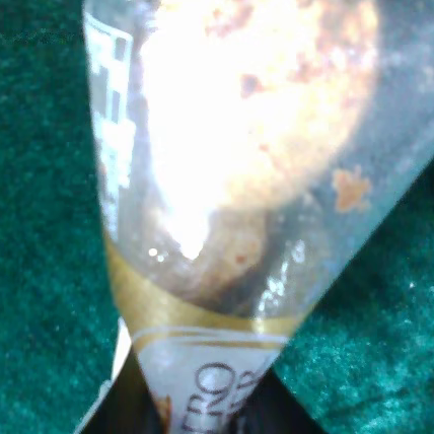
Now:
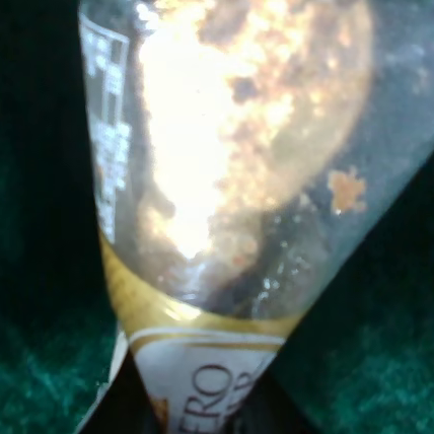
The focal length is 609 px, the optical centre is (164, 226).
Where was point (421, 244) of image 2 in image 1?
out of view
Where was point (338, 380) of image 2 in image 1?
out of view
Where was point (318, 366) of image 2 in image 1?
out of view
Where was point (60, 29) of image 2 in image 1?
out of view
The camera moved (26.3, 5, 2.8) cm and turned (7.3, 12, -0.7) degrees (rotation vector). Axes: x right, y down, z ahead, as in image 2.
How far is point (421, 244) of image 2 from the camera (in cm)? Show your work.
Match in image 1: out of view, so can't triangulate
Depth ≈ 14.2 cm
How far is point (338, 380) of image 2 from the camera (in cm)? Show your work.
Match in image 1: out of view, so can't triangulate
Depth ≈ 15.7 cm
